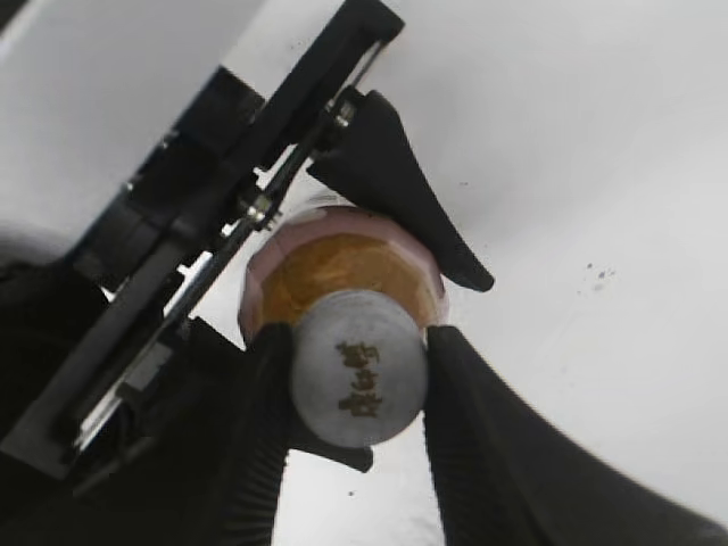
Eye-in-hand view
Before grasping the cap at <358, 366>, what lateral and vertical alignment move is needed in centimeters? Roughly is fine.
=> left 0 and up 1
